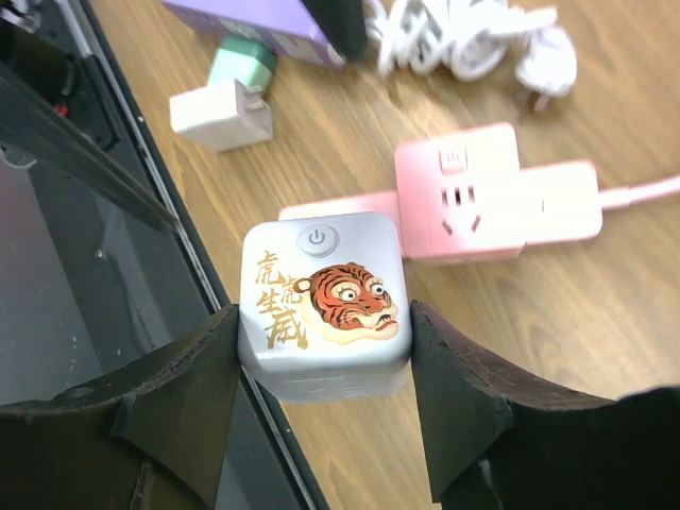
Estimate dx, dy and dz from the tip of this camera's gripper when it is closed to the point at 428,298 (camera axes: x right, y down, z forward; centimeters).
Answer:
(6.5, 0.9, 14.2)

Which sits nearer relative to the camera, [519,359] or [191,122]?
[519,359]

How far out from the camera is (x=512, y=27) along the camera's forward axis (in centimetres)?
23.2

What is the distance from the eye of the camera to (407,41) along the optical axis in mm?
267

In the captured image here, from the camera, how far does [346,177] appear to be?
31.8 cm

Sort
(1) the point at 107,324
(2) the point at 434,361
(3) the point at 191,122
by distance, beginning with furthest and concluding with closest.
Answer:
(1) the point at 107,324 → (3) the point at 191,122 → (2) the point at 434,361

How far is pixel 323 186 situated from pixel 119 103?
236mm

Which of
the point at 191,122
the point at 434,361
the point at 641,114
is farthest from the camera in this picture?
the point at 191,122

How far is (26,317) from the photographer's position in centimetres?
41.9

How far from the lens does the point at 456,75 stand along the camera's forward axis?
0.30 m

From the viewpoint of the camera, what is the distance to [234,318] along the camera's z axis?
0.13 metres

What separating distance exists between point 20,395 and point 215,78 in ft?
1.20

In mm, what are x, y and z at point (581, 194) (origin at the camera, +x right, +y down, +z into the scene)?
(137, -36, 239)

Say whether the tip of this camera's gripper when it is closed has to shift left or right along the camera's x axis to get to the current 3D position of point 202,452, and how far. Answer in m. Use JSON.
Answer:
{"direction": "left", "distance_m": 0.029}

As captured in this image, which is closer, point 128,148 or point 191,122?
point 191,122

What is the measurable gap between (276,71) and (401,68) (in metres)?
0.10

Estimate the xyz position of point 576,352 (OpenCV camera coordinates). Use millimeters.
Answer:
(145, 59, 258)

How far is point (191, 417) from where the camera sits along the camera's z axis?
95 millimetres

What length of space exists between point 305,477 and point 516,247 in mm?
232

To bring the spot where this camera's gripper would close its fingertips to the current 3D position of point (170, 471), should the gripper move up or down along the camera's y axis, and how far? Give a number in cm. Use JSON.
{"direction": "down", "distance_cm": 2.4}

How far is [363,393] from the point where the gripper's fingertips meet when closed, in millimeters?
41

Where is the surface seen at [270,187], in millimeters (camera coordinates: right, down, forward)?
(-58, -57, 339)

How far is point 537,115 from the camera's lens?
0.906 ft

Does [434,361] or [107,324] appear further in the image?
[107,324]

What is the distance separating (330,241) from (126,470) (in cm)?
9.1

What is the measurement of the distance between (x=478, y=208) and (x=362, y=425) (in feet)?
0.59

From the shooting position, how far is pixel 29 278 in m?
0.42
